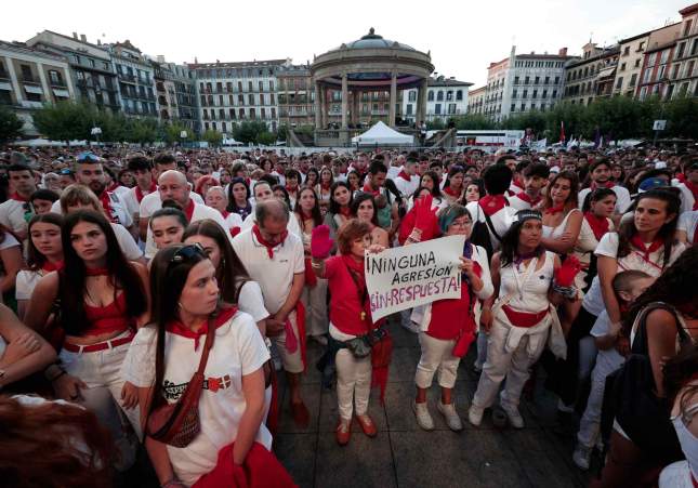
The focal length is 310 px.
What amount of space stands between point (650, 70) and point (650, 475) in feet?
211

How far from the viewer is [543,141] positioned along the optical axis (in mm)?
28391

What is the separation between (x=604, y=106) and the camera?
100.0 feet

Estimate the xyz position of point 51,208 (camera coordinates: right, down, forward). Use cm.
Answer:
(-355, -43, 369)

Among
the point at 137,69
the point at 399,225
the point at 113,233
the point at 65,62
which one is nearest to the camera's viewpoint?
the point at 113,233

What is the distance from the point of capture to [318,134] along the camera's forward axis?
3045 cm

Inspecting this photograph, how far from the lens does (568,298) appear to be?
8.48ft

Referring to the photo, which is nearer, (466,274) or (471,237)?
(466,274)

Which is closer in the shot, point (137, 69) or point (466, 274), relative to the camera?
point (466, 274)

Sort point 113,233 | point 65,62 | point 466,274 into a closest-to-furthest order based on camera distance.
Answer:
1. point 113,233
2. point 466,274
3. point 65,62

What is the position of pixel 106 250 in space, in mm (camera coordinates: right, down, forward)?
(-1729, 46, 2209)

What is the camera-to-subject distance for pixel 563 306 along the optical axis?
2.90 m

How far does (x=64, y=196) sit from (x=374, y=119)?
58.3 meters

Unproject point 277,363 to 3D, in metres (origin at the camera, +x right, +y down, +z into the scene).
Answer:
(-0.88, 1.47, 3.83)

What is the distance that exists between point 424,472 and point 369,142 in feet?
62.0

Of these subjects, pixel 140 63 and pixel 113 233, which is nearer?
pixel 113 233

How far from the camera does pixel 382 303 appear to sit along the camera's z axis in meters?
2.54

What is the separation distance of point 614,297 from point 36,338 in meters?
3.95

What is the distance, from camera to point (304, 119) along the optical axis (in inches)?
2717

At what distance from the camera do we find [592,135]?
32.1 meters

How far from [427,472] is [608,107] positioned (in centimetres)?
3993

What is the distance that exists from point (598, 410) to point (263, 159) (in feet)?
28.3

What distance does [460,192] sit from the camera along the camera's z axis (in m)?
5.80
